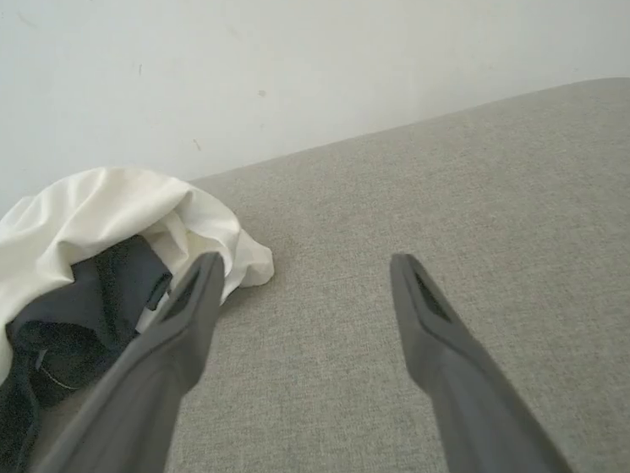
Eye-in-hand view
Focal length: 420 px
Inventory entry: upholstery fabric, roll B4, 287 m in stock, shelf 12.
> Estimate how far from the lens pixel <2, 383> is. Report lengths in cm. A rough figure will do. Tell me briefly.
About 21 centimeters from the camera.
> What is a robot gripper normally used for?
Grasping and moving objects
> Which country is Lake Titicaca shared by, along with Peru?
Bolivia
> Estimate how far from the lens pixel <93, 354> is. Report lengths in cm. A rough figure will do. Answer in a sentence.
It's about 25 centimeters away.
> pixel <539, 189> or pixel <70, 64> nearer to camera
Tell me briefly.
Pixel <539, 189>, I think.
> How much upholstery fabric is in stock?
There are 287 m of upholstery fabric in stock.
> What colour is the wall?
The wall is white.
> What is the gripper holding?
The gripper isn't holding anything.
